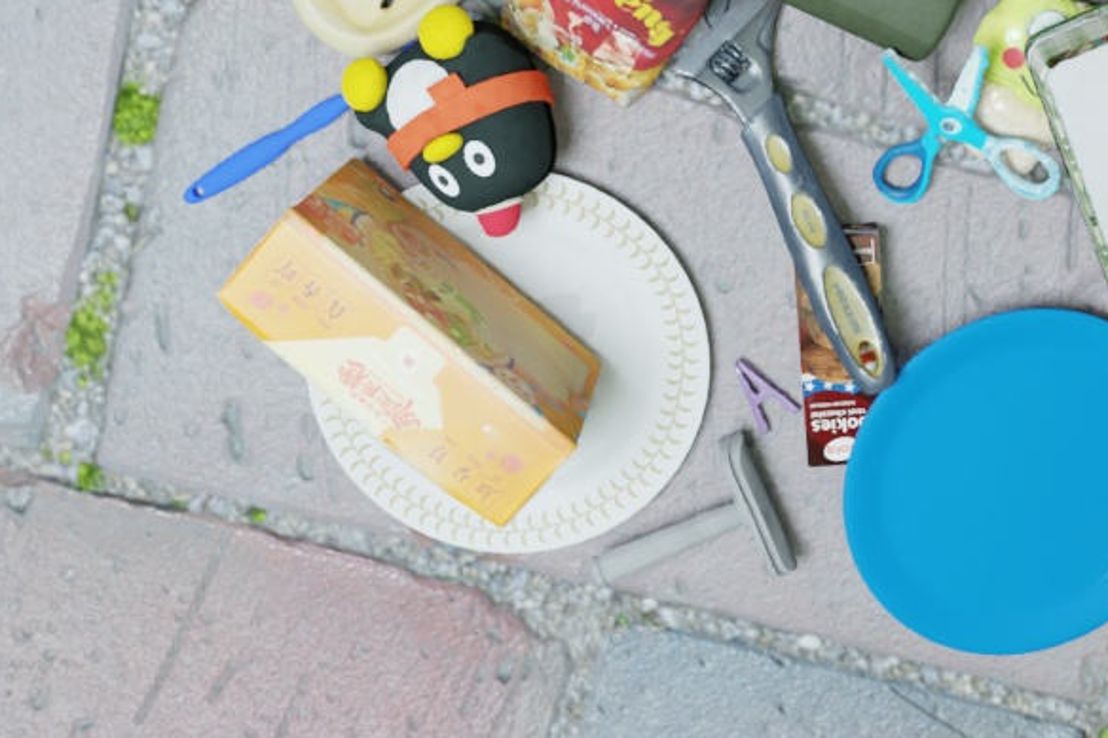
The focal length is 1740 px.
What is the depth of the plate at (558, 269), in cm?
105.3
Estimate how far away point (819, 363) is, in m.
1.029
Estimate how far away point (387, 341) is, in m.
0.923
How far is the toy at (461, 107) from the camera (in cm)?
97.5
